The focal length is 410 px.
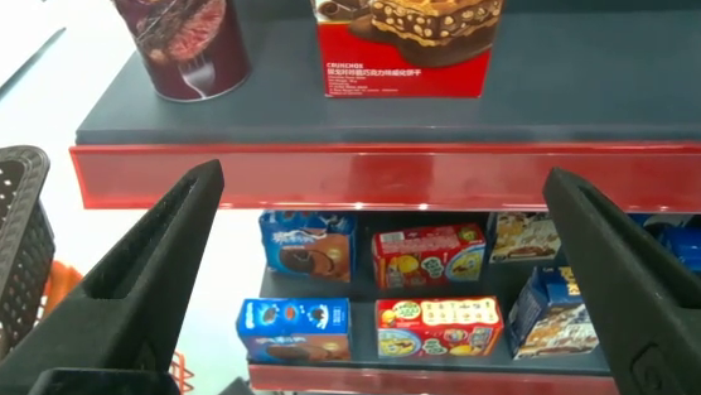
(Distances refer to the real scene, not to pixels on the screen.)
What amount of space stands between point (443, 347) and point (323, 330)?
158mm

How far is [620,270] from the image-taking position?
8.9cm

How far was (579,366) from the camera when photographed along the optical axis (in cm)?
52.4

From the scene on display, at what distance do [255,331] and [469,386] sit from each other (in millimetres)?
293

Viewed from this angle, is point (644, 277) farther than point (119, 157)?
No

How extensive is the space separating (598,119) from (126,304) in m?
0.248

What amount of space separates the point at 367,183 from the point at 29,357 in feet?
0.622

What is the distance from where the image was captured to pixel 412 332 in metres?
0.502

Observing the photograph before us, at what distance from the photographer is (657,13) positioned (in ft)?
1.000

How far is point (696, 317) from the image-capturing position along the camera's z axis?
0.243 ft

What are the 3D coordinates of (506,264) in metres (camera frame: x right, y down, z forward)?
(0.242, 0.103, 0.635)

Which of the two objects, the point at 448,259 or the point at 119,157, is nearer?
the point at 119,157

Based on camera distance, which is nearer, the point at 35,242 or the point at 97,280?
the point at 97,280

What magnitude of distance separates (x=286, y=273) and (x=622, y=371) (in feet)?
1.908

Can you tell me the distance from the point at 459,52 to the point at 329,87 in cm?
7.8

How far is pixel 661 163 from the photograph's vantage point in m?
0.226

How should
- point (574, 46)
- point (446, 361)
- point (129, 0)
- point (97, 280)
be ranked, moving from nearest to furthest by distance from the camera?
1. point (97, 280)
2. point (129, 0)
3. point (574, 46)
4. point (446, 361)

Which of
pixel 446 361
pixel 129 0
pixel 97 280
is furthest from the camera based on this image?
pixel 446 361

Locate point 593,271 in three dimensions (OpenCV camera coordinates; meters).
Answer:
(0.059, 0.018, 0.100)

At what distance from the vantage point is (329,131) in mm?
237

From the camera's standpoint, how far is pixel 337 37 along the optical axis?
0.746 ft

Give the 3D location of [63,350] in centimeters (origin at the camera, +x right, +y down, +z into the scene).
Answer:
(-4.6, 2.5, 6.6)

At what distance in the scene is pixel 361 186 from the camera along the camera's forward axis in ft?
0.792
